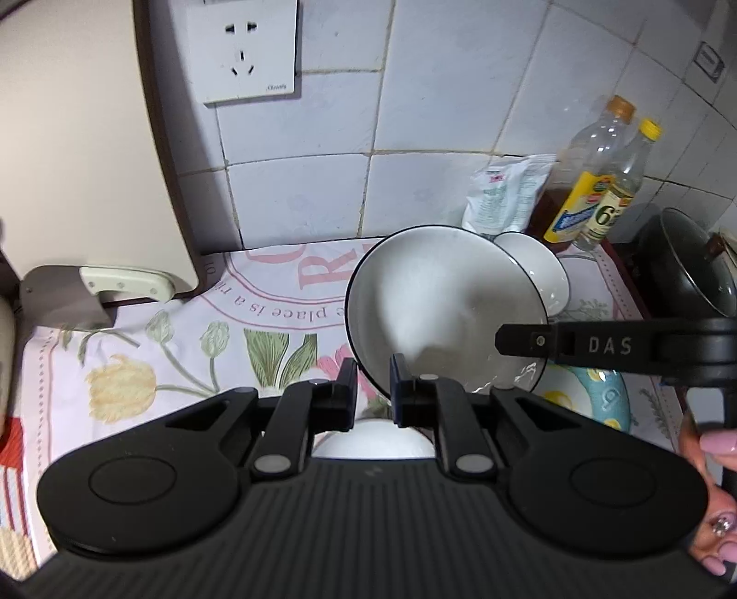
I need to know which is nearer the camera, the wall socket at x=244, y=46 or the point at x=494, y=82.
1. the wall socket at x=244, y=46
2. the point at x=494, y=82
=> 1.
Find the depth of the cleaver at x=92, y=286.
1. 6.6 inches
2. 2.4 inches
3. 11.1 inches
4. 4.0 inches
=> 3.
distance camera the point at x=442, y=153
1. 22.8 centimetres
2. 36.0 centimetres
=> 2.
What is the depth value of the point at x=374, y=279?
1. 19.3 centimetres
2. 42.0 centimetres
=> 1.
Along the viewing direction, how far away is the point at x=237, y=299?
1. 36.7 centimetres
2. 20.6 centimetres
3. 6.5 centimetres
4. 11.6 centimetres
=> 1.
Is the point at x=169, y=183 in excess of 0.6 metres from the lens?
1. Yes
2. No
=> 2.
